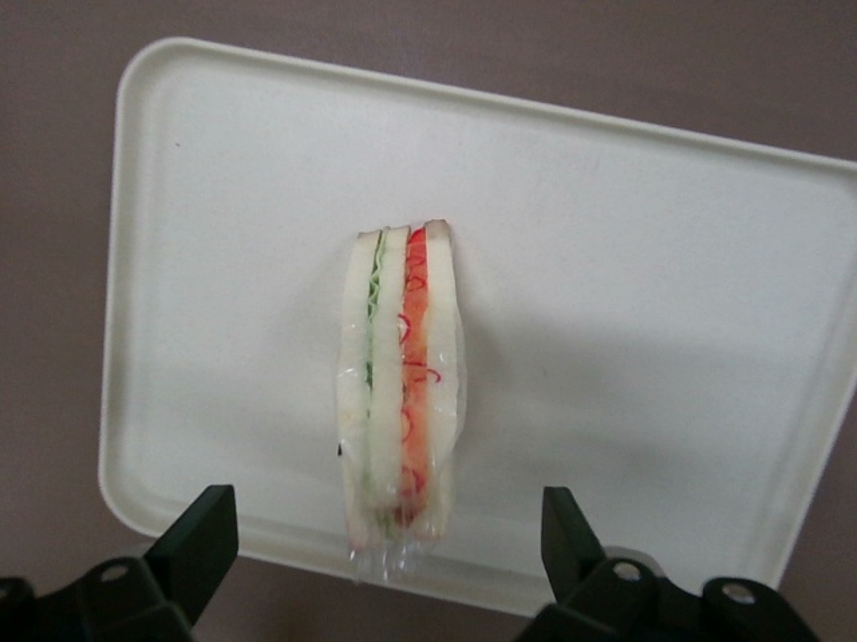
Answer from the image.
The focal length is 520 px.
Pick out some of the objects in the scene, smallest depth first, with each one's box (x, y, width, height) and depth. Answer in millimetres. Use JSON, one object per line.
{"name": "wrapped sandwich", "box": [337, 221, 129, 357], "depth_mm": 205}
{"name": "white plastic tray", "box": [99, 39, 758, 575], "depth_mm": 260}

